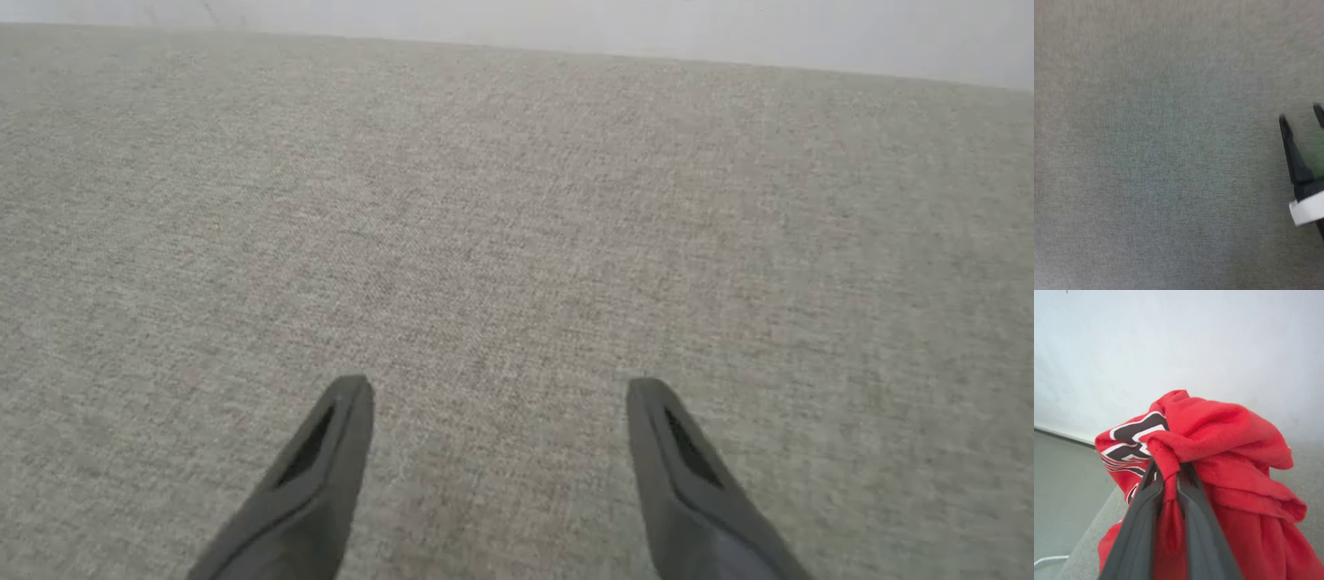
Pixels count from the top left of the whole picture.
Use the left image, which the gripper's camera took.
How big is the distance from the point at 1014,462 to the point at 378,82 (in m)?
0.23

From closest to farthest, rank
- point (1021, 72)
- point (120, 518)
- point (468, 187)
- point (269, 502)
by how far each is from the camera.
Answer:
point (269, 502)
point (120, 518)
point (468, 187)
point (1021, 72)

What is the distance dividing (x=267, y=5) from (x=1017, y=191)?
1.606 feet

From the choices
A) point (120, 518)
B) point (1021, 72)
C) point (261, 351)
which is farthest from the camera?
point (1021, 72)

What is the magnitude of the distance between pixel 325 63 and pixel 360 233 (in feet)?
0.49

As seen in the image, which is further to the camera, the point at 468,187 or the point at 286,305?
the point at 468,187

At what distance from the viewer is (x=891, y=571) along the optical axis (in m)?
0.10

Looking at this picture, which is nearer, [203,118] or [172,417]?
[172,417]

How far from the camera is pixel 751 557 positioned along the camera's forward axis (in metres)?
0.07

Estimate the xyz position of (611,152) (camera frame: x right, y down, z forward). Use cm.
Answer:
(2.9, -4.3, 20.8)

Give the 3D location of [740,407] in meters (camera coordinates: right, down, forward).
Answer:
(0.042, 0.022, 0.126)

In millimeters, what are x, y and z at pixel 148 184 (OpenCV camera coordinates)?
(-110, -32, 197)

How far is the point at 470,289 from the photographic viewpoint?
15.5cm

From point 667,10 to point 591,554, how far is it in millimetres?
386

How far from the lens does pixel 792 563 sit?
73 millimetres

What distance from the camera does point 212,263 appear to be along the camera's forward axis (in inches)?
6.47

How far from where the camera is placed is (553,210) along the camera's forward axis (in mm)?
180

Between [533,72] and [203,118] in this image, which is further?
[533,72]

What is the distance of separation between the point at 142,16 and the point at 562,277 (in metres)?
0.55

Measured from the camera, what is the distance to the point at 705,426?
123 mm

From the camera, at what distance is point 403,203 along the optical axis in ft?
0.60

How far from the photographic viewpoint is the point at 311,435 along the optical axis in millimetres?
92

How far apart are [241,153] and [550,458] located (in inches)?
5.95
